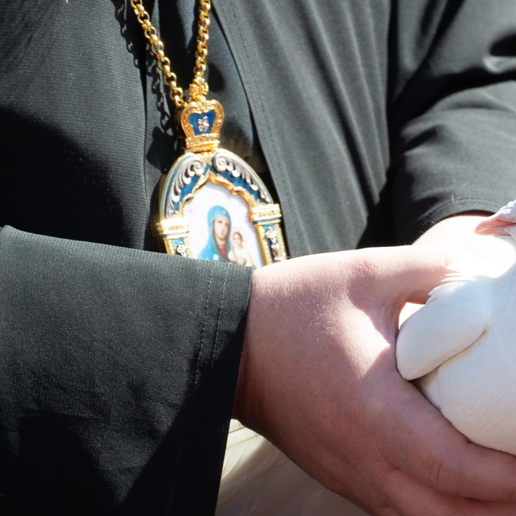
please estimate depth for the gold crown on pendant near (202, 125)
Approximately 24.9 in.
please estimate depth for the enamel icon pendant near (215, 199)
Approximately 25.3 in.
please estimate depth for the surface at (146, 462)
Approximately 21.7 in.
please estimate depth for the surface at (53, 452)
Approximately 21.3 in.
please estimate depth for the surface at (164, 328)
Approximately 21.7 in.
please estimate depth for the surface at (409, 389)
Approximately 21.9 in.
